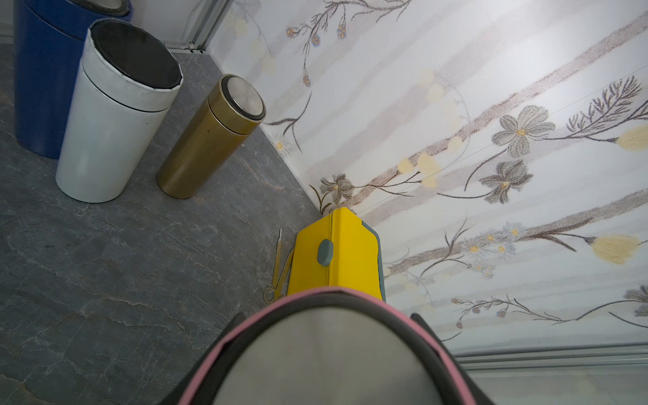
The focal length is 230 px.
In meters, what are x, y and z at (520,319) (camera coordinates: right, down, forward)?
(0.533, 0.313, 0.632)

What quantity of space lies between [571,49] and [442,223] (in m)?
0.38

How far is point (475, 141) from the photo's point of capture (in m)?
0.49

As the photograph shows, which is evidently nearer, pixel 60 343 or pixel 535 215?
pixel 60 343

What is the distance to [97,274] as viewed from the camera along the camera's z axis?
26.7 centimetres

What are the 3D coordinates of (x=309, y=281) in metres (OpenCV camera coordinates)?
(-0.037, 0.141, 0.417)

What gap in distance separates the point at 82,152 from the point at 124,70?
0.11 m

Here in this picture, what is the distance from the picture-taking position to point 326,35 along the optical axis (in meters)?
0.49

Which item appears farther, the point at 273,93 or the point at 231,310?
the point at 273,93

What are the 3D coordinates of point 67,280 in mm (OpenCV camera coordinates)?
(-288, 83, 248)

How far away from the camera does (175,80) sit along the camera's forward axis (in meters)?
0.20

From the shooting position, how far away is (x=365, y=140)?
560mm

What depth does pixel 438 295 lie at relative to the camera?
68.7cm

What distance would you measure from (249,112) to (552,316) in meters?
0.85

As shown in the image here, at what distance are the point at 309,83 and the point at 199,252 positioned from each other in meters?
0.42

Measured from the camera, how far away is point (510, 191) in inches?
20.22

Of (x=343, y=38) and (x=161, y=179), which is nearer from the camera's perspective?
(x=161, y=179)

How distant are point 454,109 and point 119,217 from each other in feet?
1.99

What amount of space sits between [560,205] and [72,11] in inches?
30.74

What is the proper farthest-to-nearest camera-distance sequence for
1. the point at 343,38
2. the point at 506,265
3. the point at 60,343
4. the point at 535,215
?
the point at 506,265
the point at 535,215
the point at 343,38
the point at 60,343

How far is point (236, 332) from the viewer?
0.07 metres

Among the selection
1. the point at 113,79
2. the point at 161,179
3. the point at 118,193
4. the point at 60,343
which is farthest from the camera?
the point at 161,179

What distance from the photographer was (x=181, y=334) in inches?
12.10
